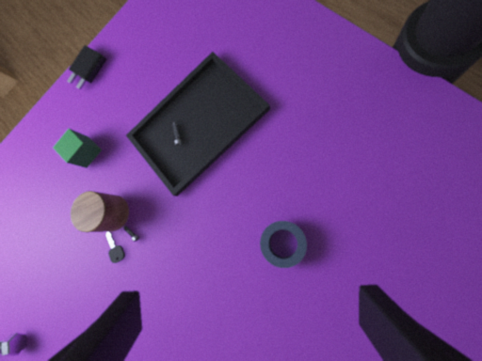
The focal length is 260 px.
- Need the vertical delta between the gripper's pointing axis and the bolt @ (13, 344) in tool coordinates. In inches, please. Use signs: + is up.
= -7.5
- how far sideways is the bolt @ (131, 233) from the tool tip
In inches, please. Positive means right.
= -6.0
- Q: in the gripper's own frame, how should the end effector translate to align with pixel (440, 187)? In inches, please. Count right and up as positive.
= 8.3, 0.9
- If the gripper were to line up with the cylinder, would it shift left or right?
= left
- Tell me which way, left or right, the TCP should go for the roll of tape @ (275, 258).
= right
- Moving forward 6 inches along where it's aimed, does the hand stay short of the bolt @ (131, 233)?
= Yes.
- I need to point straight at the bolt @ (176, 133). How much left/right, how much up/down? In inches, please. Positive means right and up.
= -3.7, 3.4
- With depth held fixed, what translation aligns the gripper with the tray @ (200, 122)? In inches, please. Count right and up as positive.
= -2.4, 4.0
